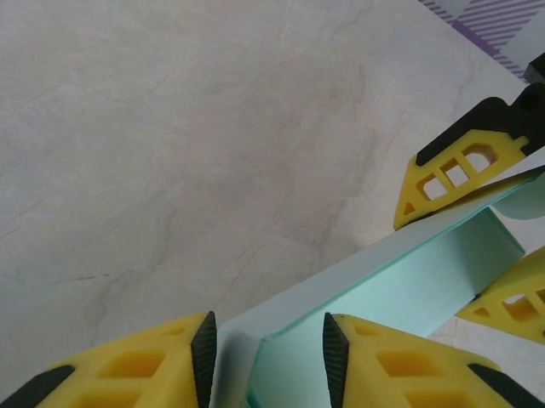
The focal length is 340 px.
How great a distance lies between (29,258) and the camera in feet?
0.630

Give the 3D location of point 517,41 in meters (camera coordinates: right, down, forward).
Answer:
(0.397, -0.261, 0.527)

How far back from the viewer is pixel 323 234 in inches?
10.20

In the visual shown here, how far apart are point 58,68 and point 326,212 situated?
0.242 metres

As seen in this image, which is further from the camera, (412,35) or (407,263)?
(412,35)

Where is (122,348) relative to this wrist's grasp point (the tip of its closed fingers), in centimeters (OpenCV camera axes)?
(-3.1, -0.5, -2.3)

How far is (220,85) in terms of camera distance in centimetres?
30.4

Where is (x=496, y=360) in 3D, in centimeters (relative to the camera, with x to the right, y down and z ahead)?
(17.3, 11.8, 25.0)

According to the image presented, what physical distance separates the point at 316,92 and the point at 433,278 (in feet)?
0.832

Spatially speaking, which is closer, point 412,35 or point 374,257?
point 374,257

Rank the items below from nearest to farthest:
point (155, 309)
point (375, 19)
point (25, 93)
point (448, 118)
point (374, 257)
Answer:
point (374, 257) → point (155, 309) → point (25, 93) → point (448, 118) → point (375, 19)

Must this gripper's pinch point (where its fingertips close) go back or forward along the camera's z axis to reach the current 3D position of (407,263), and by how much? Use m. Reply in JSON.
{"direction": "forward", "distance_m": 0.034}

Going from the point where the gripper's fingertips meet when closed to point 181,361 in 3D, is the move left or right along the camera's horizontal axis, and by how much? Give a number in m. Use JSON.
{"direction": "left", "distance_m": 0.018}

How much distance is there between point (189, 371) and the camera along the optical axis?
69 mm

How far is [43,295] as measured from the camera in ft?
0.609

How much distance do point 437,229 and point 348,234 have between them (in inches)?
5.67

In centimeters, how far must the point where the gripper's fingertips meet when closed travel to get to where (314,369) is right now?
2.3

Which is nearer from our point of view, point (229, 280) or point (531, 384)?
point (229, 280)

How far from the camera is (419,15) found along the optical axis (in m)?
0.495

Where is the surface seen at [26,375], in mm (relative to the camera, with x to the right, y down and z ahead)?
(-121, 86, 167)

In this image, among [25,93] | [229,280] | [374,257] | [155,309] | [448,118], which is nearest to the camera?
[374,257]

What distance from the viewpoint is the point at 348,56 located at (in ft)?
1.270

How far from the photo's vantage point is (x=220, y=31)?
0.341 metres

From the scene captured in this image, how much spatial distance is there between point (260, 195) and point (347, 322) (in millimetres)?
183

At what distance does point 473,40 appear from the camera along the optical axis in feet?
1.842

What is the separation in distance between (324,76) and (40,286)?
31.2 cm

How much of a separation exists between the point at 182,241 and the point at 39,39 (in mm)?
210
